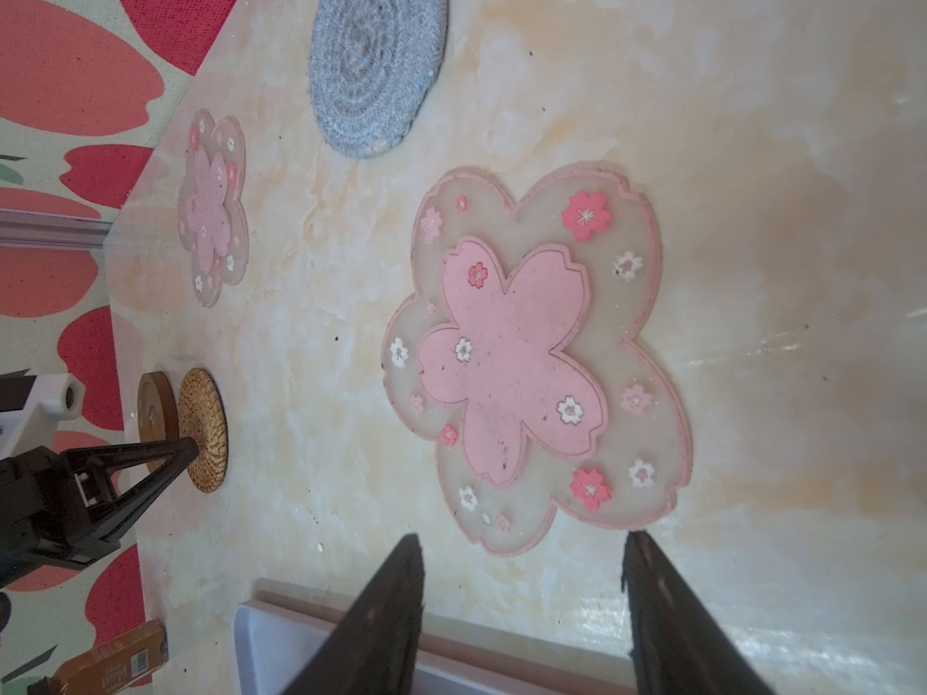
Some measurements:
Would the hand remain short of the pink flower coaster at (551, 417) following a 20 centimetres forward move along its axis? no
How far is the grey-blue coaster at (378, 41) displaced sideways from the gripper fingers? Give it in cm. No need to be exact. 7 to the left
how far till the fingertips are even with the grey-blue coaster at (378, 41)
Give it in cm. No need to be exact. 18
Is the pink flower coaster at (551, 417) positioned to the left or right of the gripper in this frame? right
